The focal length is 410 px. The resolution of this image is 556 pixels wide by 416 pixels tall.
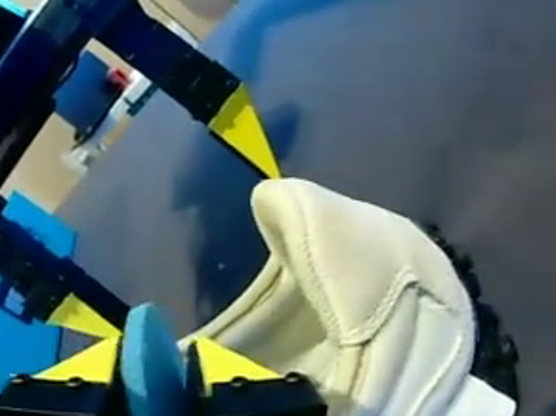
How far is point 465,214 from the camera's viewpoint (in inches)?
7.89

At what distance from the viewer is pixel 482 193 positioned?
19.8cm

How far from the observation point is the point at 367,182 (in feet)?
0.872

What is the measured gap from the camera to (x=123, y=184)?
25.05 inches

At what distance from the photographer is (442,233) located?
0.204m

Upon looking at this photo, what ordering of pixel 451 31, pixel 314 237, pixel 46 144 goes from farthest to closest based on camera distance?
1. pixel 46 144
2. pixel 451 31
3. pixel 314 237

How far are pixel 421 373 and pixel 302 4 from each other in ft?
1.866

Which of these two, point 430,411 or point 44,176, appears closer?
point 430,411

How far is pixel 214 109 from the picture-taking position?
0.140 metres

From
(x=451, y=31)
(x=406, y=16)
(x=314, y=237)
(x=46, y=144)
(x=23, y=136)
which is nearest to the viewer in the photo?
(x=314, y=237)

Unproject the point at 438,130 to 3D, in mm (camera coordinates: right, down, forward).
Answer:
(106, -47, 245)

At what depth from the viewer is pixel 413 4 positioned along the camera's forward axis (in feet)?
1.127

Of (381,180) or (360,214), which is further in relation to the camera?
(381,180)

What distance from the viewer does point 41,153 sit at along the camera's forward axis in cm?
215.3

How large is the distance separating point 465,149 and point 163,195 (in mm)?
366

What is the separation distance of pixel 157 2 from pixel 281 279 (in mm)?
2257

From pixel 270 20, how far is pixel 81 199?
20.99 inches

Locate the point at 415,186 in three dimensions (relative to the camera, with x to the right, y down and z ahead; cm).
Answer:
(8.4, -1.2, 23.5)

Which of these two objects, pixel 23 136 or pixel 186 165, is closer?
pixel 23 136

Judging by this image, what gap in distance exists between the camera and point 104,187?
2.294ft

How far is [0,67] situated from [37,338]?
38.9cm

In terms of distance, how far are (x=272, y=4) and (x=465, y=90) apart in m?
0.519

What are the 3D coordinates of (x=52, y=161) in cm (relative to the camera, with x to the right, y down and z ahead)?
(-137.8, -28.7, 220.3)
